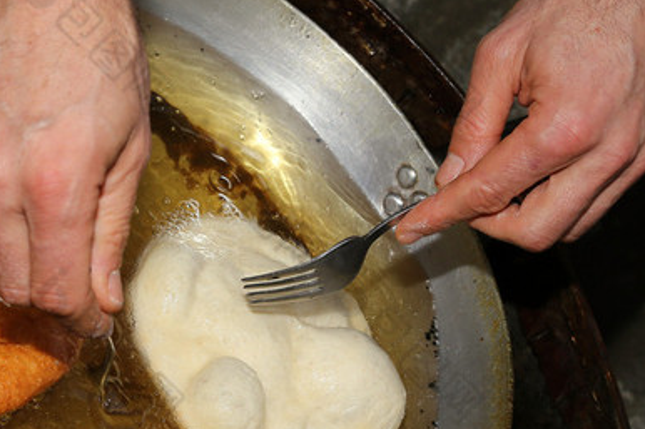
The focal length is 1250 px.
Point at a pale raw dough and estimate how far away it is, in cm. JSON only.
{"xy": [263, 364], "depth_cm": 55.2}
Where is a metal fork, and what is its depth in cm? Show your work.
Location: (318, 269)
Opposite edges: (248, 302), (421, 199)
Span in pixels = sqrt((421 - 248)^2 + (302 - 199)^2) = 201 px
True span ≈ 8.9 cm
Distance = focal length * true span / span in pixels = 1250 * 8.9 / 201 = 55.3 cm
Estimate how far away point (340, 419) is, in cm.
54.9
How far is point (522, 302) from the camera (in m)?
0.605
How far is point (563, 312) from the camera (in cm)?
58.1
